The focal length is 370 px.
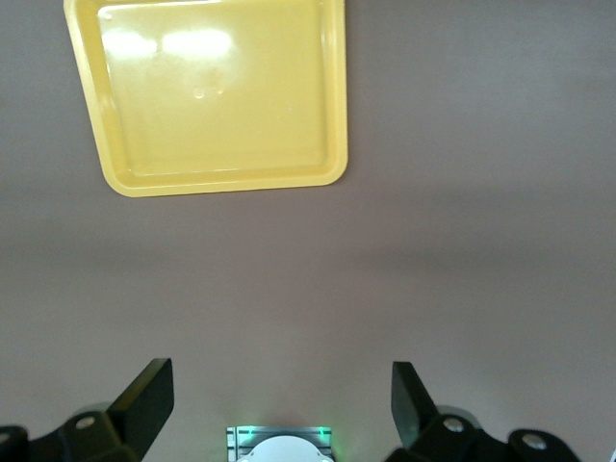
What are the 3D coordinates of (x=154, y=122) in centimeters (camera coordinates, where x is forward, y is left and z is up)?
(51.3, 21.6, 15.2)

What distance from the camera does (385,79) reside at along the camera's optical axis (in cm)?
50.4

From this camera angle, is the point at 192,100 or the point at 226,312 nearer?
the point at 192,100

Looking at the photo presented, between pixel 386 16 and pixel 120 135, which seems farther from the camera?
pixel 120 135

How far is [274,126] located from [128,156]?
0.21 metres

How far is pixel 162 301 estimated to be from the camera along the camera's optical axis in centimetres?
60.3

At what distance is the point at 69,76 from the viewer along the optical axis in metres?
0.49

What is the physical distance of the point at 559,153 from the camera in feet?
1.79

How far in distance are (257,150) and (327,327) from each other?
0.31 metres

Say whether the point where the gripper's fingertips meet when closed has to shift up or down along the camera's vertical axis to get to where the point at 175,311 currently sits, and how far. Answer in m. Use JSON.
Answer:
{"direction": "down", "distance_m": 0.070}

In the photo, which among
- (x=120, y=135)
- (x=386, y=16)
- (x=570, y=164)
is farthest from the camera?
(x=570, y=164)

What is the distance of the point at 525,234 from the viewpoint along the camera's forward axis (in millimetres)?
585

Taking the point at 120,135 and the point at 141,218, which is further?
the point at 141,218

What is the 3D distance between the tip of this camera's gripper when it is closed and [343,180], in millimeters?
411

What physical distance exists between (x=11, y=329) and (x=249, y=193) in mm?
465

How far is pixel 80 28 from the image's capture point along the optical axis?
17.75 inches

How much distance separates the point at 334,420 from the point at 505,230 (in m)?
0.46

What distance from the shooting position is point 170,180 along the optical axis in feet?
1.75

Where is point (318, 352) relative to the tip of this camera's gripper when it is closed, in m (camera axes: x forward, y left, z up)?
(0.481, -0.024, -0.149)

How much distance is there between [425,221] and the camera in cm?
57.3

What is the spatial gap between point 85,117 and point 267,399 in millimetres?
544

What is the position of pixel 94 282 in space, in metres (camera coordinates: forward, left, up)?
(0.588, 0.343, -0.080)

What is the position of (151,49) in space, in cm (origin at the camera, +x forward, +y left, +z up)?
(48.2, 20.8, 23.9)

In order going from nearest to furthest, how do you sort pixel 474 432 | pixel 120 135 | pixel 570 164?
pixel 474 432 → pixel 120 135 → pixel 570 164

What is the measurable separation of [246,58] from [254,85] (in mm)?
35

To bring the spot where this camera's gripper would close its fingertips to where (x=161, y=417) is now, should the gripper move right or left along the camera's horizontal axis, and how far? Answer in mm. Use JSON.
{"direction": "left", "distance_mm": 45}

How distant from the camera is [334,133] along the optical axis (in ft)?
1.69
